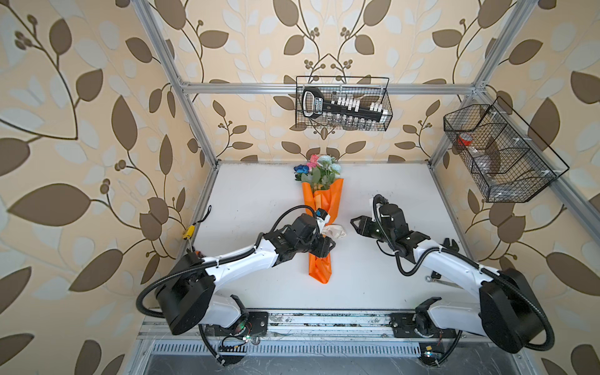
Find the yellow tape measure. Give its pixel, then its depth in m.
(188, 233), 0.975 m
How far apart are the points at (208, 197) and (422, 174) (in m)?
1.095
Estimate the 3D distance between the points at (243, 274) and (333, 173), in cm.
73.4
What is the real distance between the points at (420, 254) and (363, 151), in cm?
72.2
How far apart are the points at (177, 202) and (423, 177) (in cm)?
116.9
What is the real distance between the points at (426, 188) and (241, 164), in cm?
95.8
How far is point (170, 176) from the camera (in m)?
0.909
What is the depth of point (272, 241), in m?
0.601
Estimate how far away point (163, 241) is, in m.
0.857
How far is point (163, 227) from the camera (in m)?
0.857
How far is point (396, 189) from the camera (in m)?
1.119
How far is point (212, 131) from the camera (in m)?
1.131
